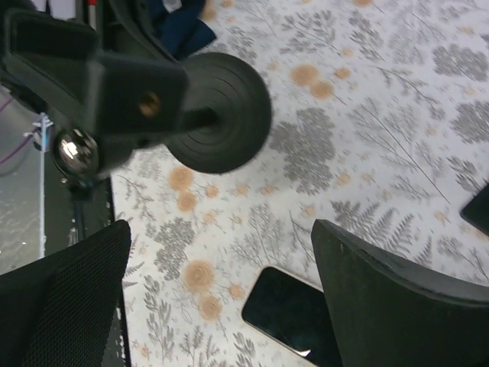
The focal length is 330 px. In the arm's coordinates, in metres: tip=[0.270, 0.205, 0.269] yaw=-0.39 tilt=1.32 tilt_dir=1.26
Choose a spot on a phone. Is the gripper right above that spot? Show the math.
Phone: pixel (284, 311)
Where the gripper would land: (292, 294)
Offset right in the picture ≈ -0.010 m
Offset up in the picture ≈ -0.017 m
Picture right, in the arm's axes = (cos(yaw), sin(yaw)) = (cos(-0.39), sin(-0.39)) = (0.925, -0.380)
Picture up, in the arm's axes = (-sin(yaw), cos(yaw)) = (0.380, 0.925)
Move = offset right × picture right + offset up × picture up = -0.010 × (0.925, -0.380) + (-0.017) × (0.380, 0.925) = (-0.016, -0.012) m
Goal = tip + move = (0.270, 0.205) + (-0.016, -0.012) = (0.254, 0.193) m
Length of the move = √((-0.016)² + (-0.012)²) = 0.02000 m
Lined up (within 0.02 m)? 0.02000 ≥ 0.02, so no
